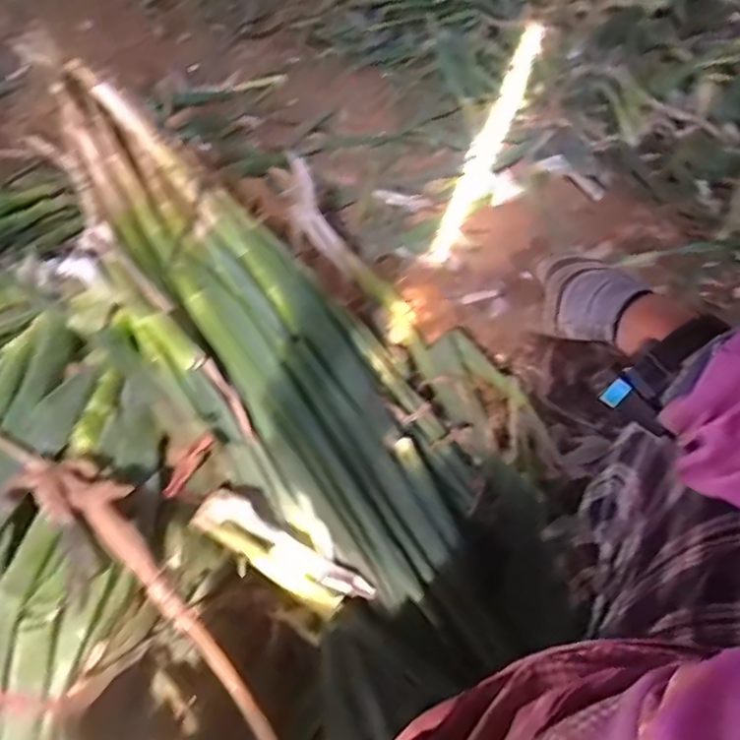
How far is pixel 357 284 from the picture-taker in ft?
3.392

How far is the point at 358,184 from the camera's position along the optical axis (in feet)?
4.992

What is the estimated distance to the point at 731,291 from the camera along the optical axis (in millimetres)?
1342

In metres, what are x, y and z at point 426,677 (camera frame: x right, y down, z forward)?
(0.065, 0.352, 0.704)

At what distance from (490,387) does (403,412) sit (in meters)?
0.275

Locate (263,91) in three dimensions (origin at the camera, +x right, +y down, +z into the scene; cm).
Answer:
(-33.2, -86.7, 191.1)

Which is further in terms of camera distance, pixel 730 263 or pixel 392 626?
pixel 730 263

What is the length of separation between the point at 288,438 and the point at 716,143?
1492 millimetres

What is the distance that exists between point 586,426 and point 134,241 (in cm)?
79.8

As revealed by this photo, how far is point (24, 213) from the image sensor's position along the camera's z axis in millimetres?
1141

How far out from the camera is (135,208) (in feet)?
2.639

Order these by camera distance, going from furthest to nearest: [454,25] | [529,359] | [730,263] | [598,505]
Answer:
[454,25]
[730,263]
[529,359]
[598,505]

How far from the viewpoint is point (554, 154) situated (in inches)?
60.59

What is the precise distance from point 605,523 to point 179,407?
46.0cm

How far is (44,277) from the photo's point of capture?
81.5 cm

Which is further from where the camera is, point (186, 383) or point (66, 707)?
point (186, 383)

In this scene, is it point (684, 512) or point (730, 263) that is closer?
point (684, 512)

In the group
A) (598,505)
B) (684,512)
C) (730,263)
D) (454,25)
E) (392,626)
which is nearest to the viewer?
(684,512)

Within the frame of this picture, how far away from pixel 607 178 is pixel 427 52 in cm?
72.1

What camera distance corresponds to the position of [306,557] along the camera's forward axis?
689mm

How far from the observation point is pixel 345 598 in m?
0.678

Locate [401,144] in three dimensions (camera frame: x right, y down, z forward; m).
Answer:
(0.092, -0.646, 1.760)

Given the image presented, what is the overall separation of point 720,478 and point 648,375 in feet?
0.286
